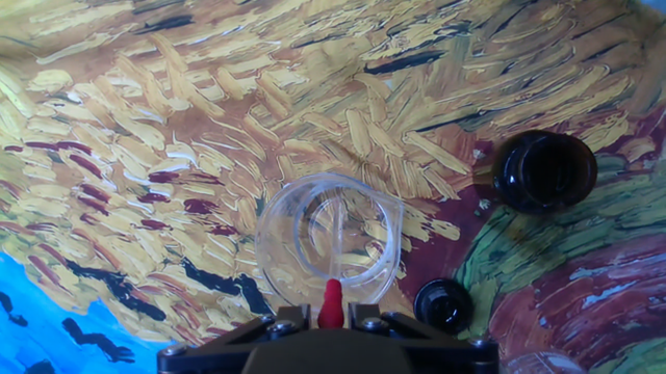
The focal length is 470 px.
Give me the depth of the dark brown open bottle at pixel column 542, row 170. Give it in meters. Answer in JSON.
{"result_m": 0.271}
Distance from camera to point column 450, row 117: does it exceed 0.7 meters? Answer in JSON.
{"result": false}
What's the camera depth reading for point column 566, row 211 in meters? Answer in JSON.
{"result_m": 0.364}
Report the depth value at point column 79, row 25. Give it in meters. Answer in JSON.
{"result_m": 0.397}
